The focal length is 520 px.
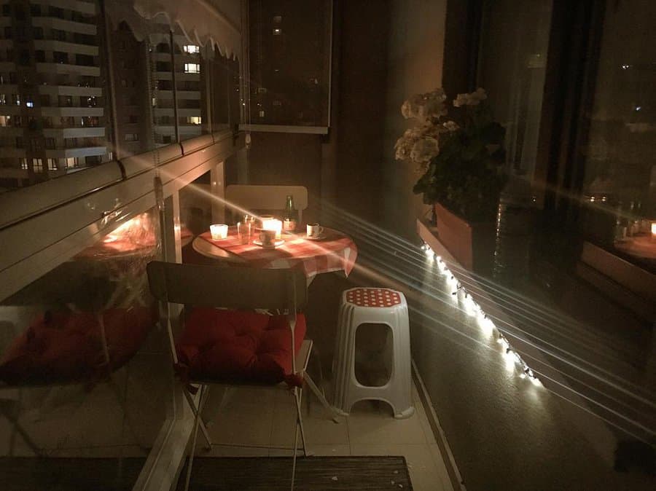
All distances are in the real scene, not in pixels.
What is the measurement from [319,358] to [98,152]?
1936 millimetres

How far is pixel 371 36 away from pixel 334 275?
2052mm

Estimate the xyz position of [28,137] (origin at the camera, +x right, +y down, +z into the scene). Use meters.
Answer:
(-0.64, -0.23, 1.11)

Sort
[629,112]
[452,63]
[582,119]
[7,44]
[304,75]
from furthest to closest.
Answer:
[304,75] → [452,63] → [582,119] → [629,112] → [7,44]

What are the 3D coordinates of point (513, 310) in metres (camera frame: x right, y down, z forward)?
(0.57, 0.20, 1.58)

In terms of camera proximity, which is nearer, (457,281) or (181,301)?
(181,301)

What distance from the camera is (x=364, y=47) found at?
4.39 metres

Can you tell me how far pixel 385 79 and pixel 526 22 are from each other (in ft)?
7.93

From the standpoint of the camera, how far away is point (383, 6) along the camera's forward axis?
4.32 meters

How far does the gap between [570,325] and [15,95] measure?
1459mm

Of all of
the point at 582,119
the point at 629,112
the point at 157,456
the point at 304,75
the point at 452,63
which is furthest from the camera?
the point at 304,75

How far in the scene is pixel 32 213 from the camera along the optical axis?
1048mm

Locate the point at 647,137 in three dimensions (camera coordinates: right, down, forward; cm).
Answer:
(79, -27, 128)

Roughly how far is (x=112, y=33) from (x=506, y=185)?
1542 mm

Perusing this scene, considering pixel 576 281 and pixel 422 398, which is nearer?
pixel 576 281

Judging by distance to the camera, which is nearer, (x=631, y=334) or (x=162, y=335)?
(x=631, y=334)

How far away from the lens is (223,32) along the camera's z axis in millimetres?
3186

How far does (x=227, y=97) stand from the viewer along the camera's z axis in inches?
161

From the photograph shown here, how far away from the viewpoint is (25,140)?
1.09m

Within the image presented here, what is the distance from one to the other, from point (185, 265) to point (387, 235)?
3.03 m

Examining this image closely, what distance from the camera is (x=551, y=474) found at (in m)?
1.30

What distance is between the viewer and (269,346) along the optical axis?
202 cm

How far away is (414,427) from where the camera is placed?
2494 mm
